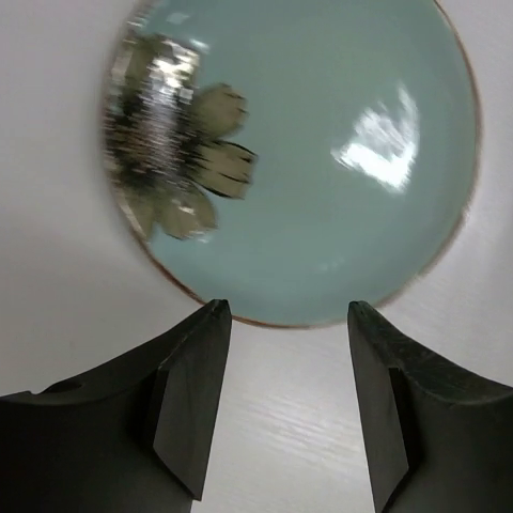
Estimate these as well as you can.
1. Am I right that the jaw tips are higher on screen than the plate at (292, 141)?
No.
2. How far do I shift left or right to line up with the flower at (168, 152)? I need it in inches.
Left: 2.5 in.
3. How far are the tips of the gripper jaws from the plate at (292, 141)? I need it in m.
About 0.113 m.
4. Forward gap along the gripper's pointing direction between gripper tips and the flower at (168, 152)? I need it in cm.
About 10.0 cm.
